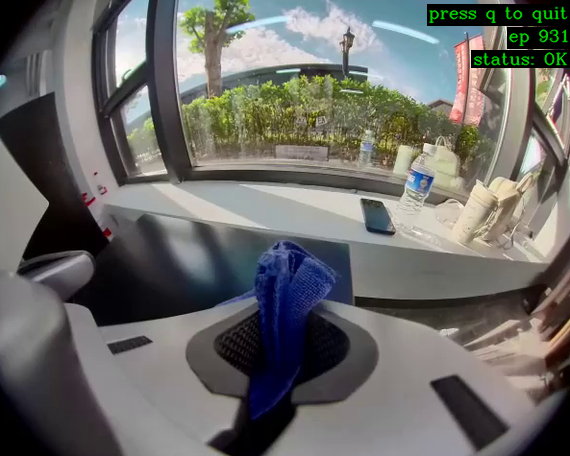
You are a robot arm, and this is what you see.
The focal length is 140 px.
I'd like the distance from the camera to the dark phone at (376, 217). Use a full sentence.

Relative to the camera, the dark phone at (376, 217) sits at a depth of 37.0 cm.

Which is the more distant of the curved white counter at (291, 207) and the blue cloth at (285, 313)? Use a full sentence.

Of the two, the curved white counter at (291, 207) and the blue cloth at (285, 313), the farther is the curved white counter.

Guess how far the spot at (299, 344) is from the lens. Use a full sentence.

From where the picture was taken, the spot at (299, 344) is about 7.6 cm away.

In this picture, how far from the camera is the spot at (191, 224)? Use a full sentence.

From the viewpoint of this photo, the spot at (191, 224) is 21.9 cm away.

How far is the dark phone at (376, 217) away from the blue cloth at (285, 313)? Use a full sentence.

The blue cloth at (285, 313) lies at a distance from the dark phone at (376, 217) of about 39.8 cm.

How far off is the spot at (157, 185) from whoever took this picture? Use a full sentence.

The spot at (157, 185) is at a depth of 67.0 cm.

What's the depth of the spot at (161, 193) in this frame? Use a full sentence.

The spot at (161, 193) has a depth from the camera of 57.7 cm.

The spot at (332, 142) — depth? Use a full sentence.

The estimated depth of the spot at (332, 142) from the camera is 52.6 cm.

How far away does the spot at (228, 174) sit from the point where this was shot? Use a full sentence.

From the viewpoint of this photo, the spot at (228, 174) is 61.3 cm away.

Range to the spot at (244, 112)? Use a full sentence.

Relative to the camera, the spot at (244, 112) sits at a depth of 51.1 cm.

